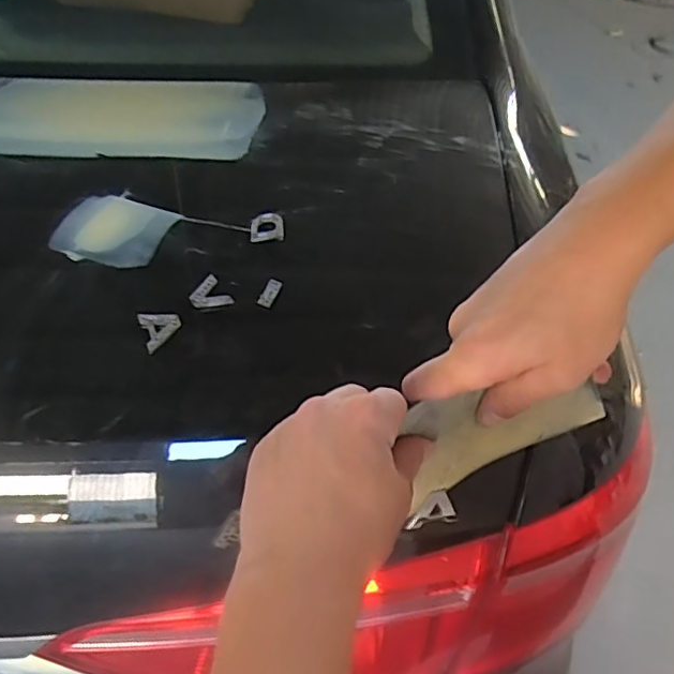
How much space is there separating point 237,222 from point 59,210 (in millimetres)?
127

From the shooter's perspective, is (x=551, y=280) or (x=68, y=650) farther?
(x=68, y=650)

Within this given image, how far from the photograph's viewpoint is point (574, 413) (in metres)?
0.346

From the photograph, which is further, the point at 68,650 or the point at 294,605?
the point at 68,650

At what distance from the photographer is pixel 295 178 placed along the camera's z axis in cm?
47.4

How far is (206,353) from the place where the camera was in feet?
1.164

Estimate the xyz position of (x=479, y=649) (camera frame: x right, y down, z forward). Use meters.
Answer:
(0.108, 0.237, 0.454)

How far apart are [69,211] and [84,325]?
11.3 centimetres

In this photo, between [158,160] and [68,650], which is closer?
[68,650]

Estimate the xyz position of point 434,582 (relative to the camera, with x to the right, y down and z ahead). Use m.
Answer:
(0.062, 0.155, 0.379)

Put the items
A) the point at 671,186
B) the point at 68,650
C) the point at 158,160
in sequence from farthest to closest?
1. the point at 158,160
2. the point at 68,650
3. the point at 671,186

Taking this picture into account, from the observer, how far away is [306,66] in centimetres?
60.0

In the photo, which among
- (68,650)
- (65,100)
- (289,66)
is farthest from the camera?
(289,66)

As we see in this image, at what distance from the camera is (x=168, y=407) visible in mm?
330

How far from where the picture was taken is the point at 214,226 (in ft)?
1.414

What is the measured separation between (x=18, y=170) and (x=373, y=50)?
0.382 m

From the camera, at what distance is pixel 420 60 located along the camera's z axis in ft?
2.094

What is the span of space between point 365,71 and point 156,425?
44.9 cm

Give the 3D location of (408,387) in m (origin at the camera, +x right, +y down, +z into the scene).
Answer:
(0.038, 0.027, 0.319)

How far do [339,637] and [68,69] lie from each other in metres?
0.573

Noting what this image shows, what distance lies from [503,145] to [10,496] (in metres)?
0.496

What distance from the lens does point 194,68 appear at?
58.3 centimetres

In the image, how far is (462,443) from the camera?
1.118ft
